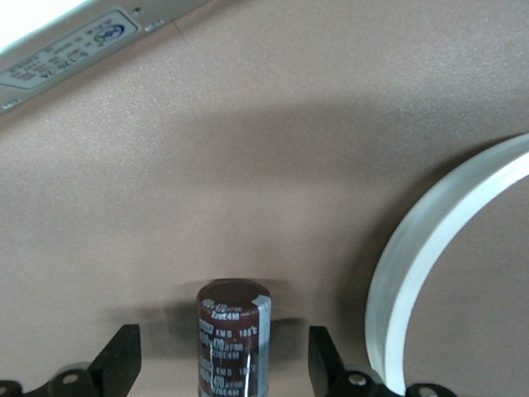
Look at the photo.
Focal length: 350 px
How far should you strafe to line up with the dark brown capacitor?
right: 0.6 cm

In the robot's wrist image, does the tool tip move up or down to aim at the dark brown capacitor?
up

